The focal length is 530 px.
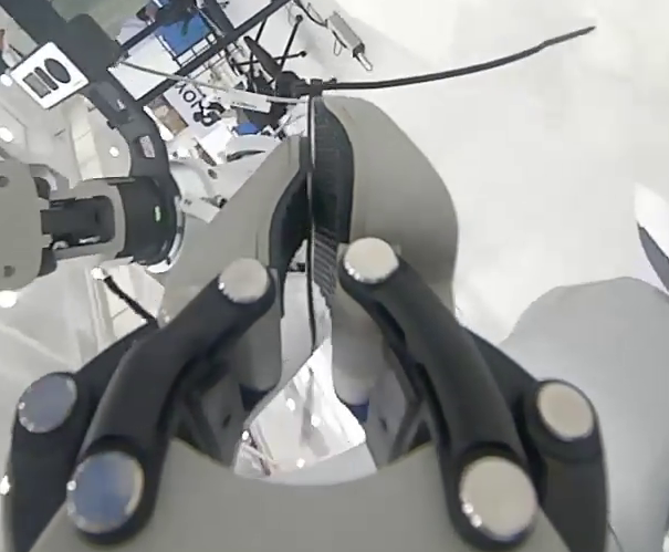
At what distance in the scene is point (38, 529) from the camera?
0.230 ft

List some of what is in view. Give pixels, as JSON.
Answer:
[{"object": "zip tie", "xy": [458, 73]}]

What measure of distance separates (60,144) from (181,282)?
6.54 m

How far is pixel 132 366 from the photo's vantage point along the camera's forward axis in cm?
7.7

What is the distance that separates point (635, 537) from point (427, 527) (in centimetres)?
51.0

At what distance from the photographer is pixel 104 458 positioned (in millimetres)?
67

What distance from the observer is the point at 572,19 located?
283mm

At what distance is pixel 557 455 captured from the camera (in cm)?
7.5

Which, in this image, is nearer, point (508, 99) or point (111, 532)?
point (111, 532)

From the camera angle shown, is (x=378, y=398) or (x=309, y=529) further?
(x=378, y=398)

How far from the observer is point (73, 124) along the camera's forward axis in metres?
5.75

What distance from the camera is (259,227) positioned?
3.94 inches

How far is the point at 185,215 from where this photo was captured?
34.1cm

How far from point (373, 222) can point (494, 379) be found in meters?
0.03

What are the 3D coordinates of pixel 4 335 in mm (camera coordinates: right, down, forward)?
(-2841, 561, 4653)

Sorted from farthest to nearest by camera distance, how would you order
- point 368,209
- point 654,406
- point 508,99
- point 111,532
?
1. point 654,406
2. point 508,99
3. point 368,209
4. point 111,532

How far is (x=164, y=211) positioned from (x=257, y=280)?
0.855 ft

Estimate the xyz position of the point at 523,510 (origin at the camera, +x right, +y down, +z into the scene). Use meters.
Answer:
(0.020, 0.024, 0.065)
